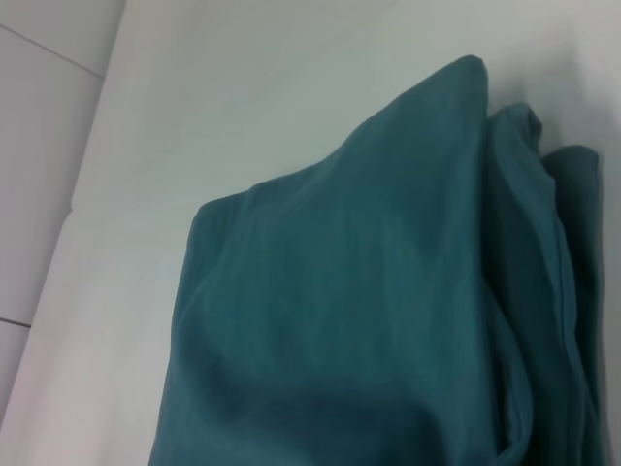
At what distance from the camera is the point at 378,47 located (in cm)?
37.4

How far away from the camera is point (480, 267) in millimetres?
224

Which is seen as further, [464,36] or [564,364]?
[464,36]

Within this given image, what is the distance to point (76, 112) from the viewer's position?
89.5 centimetres

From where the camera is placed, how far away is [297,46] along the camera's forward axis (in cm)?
46.0

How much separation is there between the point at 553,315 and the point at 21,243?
778 millimetres

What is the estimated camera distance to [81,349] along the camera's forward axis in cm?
61.4

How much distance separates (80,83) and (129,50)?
110 mm

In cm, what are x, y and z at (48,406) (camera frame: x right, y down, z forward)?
(-28.7, 18.3, 63.7)

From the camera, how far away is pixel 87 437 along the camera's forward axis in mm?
529

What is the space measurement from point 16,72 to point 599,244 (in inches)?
33.48

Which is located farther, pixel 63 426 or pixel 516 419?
pixel 63 426

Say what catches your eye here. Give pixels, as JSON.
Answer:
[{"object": "shirt", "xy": [369, 311]}]

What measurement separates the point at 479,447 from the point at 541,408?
0.082 ft

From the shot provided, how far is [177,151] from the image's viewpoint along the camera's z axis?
1.917 feet

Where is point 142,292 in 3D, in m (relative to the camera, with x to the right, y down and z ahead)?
(-0.158, 0.052, 0.538)

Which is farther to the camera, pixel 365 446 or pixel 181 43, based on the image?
pixel 181 43

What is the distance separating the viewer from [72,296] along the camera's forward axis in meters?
0.69
